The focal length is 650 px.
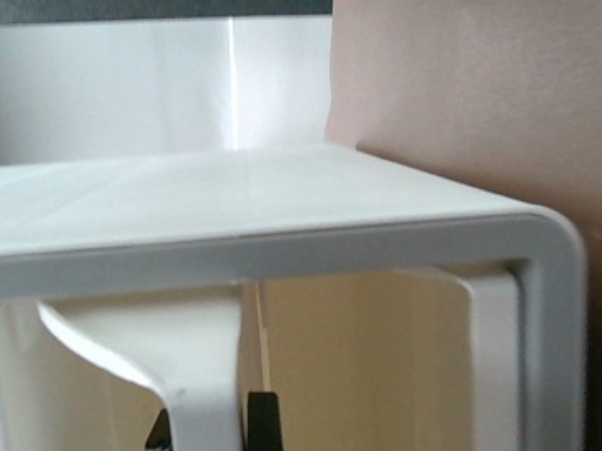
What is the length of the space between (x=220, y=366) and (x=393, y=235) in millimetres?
52

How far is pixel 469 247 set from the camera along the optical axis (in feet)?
0.517

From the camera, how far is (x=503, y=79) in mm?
221

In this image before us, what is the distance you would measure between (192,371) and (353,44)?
15.91 inches

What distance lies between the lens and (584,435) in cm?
18.0

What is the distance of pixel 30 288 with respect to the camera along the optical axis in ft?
0.487

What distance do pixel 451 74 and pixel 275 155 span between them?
0.151m

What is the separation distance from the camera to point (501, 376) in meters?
0.169

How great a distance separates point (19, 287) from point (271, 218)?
0.062 meters

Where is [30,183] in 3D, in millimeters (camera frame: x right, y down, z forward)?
(-126, -19, 295)

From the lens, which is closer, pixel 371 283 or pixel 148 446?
pixel 148 446

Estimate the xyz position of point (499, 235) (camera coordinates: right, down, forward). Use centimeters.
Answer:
(4.8, 0.2, 15.7)

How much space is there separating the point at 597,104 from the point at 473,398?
0.270 feet

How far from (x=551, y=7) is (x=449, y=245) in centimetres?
8.2

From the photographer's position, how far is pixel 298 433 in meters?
0.311

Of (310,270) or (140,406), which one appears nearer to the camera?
(310,270)

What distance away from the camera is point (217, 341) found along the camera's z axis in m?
0.141

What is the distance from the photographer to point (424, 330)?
205mm

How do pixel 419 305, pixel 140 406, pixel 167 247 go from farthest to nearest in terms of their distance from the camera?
pixel 140 406, pixel 419 305, pixel 167 247

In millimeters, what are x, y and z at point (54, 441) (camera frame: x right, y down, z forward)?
(-71, 62, 183)

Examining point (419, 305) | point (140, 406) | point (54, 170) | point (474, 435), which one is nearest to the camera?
point (474, 435)

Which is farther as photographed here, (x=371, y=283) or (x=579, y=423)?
(x=371, y=283)

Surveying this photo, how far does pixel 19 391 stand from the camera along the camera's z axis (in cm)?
16.6
